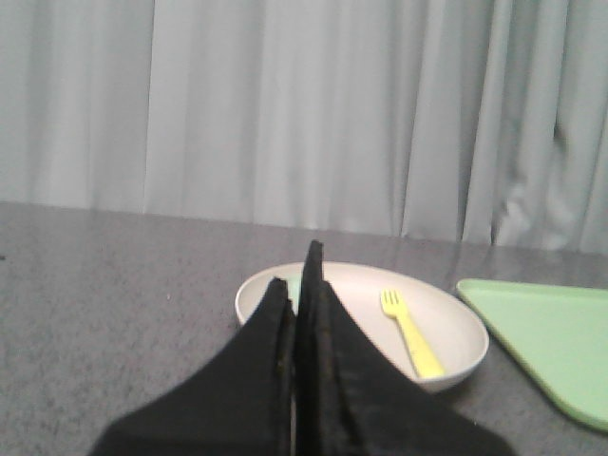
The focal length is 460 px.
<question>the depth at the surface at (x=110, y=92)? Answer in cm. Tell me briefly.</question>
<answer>Somewhere near 72.8 centimetres.</answer>
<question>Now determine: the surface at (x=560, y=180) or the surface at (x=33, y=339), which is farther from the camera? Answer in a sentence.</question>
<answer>The surface at (x=560, y=180) is the farther one.</answer>
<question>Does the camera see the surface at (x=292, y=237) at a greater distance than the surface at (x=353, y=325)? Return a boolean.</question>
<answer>True</answer>
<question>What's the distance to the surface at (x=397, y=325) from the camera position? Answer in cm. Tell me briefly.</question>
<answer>45.6 centimetres.</answer>
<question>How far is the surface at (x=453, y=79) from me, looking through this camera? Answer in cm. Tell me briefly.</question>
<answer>74.1 centimetres from the camera.</answer>
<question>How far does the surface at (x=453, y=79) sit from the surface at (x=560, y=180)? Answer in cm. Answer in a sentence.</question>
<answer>It's about 26.5 centimetres.</answer>
